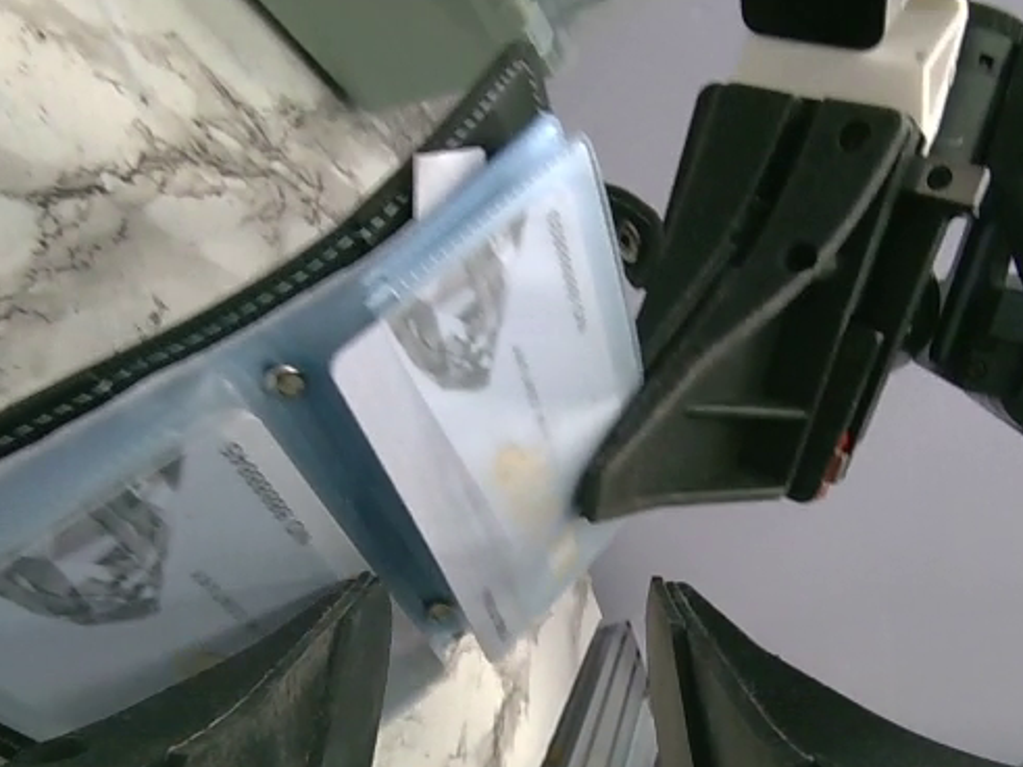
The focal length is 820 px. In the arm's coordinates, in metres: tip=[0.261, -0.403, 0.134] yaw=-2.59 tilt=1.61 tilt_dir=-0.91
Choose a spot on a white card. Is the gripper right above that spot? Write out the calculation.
White card: at (182, 567)
Going straight down, the gripper lands at: (28, 728)
Error right in the image ~ -0.039 m (as if seen from straight overhead; perspective puts the point's pixel right of the landing spot)
Error up in the image ~ -0.011 m (as if seen from straight overhead; perspective puts the point's pixel above the landing spot)
Image right, in the arm's axes = (cos(yaw), sin(yaw)) = (cos(-2.59), sin(-2.59)) = (-0.852, -0.524)
Image up, in the arm's axes = (-sin(yaw), cos(yaw)) = (0.524, -0.852)
Move = error right * image right + error up * image up = -0.039 * (-0.852, -0.524) + (-0.011) * (0.524, -0.852) = (0.027, 0.030) m
Goal = tip + move = (0.261, -0.403) + (0.027, 0.030) = (0.288, -0.373) m
Distance to move = sqrt(0.027**2 + 0.030**2) = 0.040 m
Lined up (within 0.02 m)? 0.040 >= 0.02, so no
